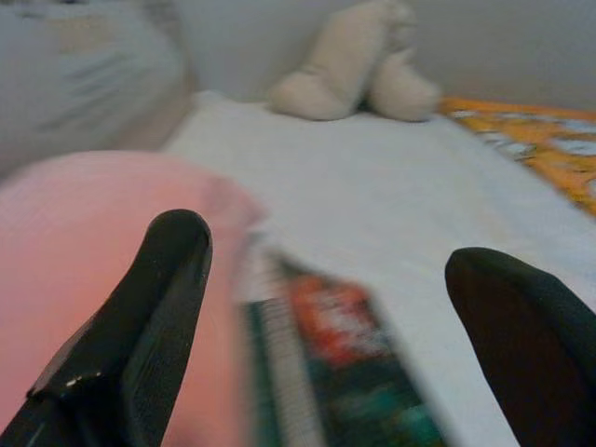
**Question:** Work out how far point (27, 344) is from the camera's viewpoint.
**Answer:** Point (27, 344) sits about 174 mm away.

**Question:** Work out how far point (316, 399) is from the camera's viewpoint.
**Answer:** Point (316, 399) sits about 246 mm away.

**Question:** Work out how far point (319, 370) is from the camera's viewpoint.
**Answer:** Point (319, 370) sits about 270 mm away.

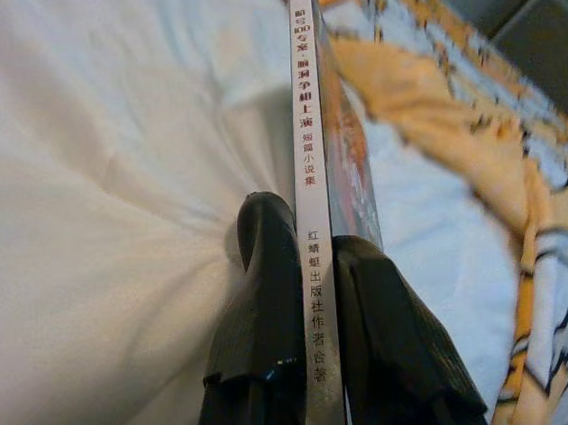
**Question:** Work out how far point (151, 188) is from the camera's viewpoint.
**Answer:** Point (151, 188) sits about 146 mm away.

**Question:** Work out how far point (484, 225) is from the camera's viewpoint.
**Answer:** Point (484, 225) sits about 302 mm away.

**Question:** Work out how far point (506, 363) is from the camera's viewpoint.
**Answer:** Point (506, 363) sits about 246 mm away.

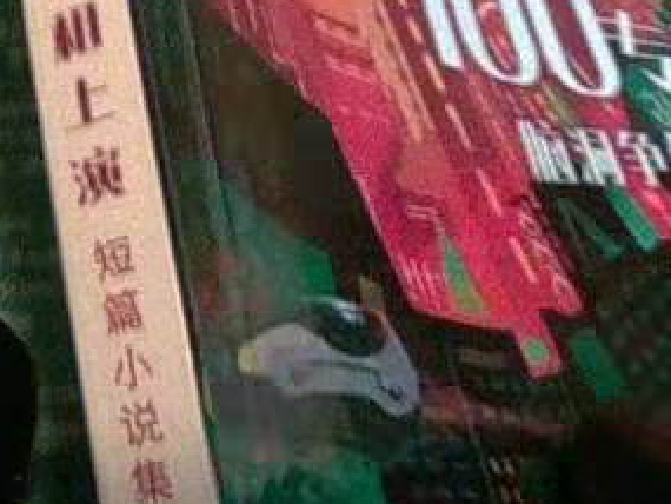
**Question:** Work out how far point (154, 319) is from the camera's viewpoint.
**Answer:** Point (154, 319) sits about 77 mm away.

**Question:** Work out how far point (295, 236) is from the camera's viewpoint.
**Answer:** Point (295, 236) sits about 94 mm away.

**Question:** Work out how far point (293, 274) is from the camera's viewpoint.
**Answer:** Point (293, 274) sits about 91 mm away.

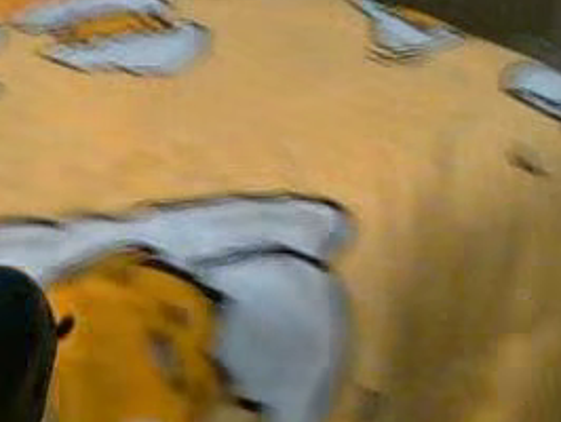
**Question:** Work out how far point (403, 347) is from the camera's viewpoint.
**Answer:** Point (403, 347) sits about 494 mm away.

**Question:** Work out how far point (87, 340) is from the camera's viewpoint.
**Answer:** Point (87, 340) sits about 400 mm away.

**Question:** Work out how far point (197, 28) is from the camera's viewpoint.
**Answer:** Point (197, 28) sits about 761 mm away.

